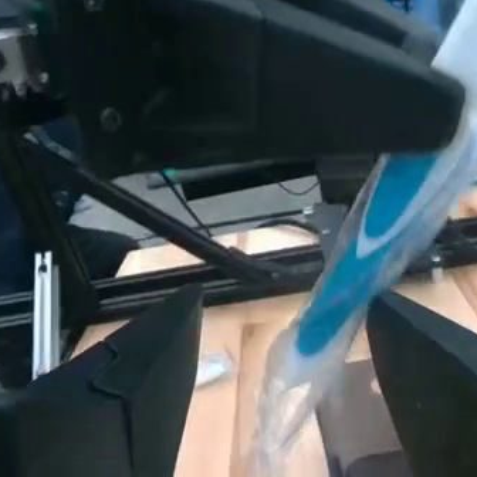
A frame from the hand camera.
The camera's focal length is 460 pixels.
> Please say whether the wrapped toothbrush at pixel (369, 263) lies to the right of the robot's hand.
Yes.
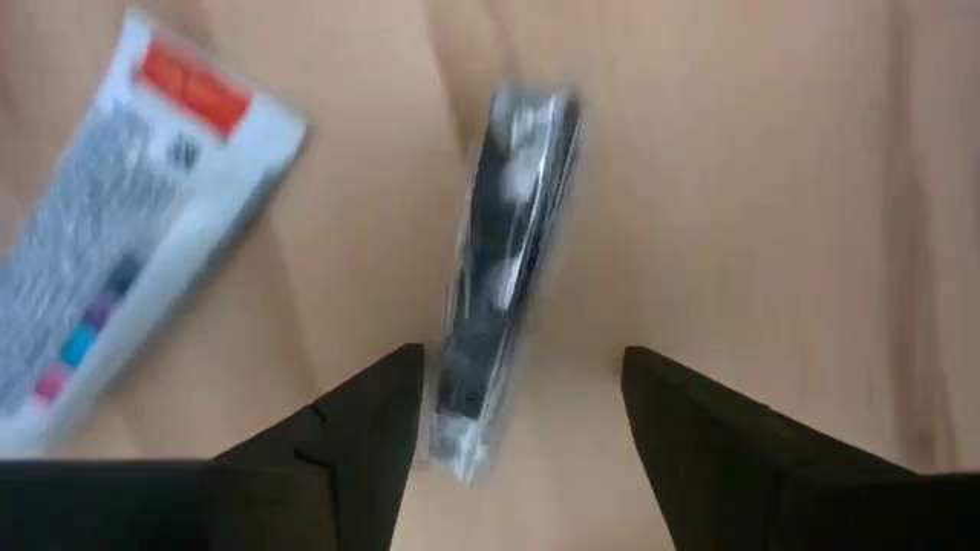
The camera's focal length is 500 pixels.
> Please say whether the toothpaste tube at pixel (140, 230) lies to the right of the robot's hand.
No.
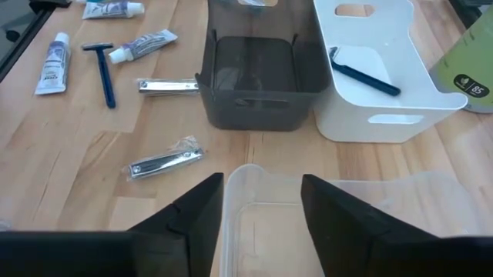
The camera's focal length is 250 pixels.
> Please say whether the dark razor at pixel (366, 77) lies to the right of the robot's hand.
Yes.
